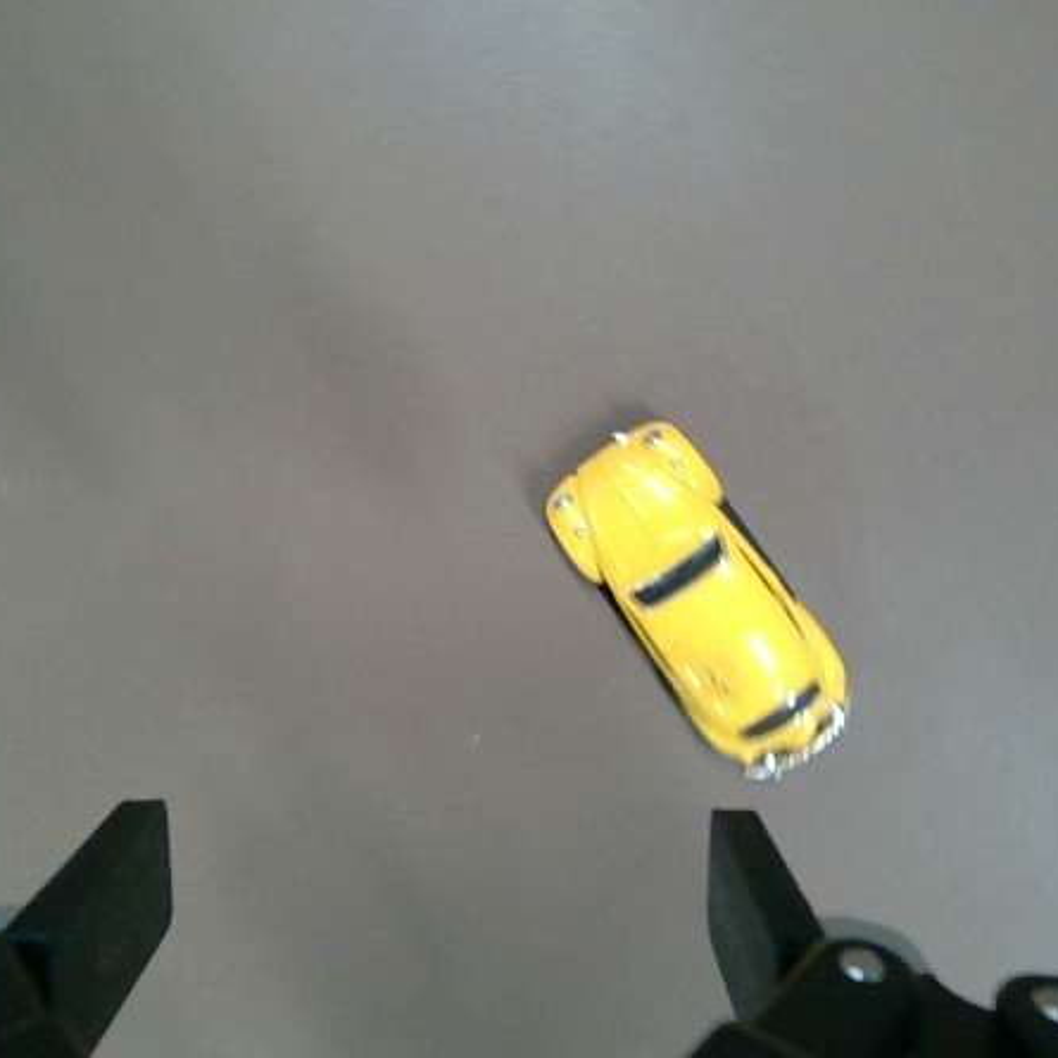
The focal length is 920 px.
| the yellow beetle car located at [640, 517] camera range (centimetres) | 24.8 |
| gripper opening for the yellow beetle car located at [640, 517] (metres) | 0.040 |
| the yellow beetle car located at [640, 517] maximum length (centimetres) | 10.6 |
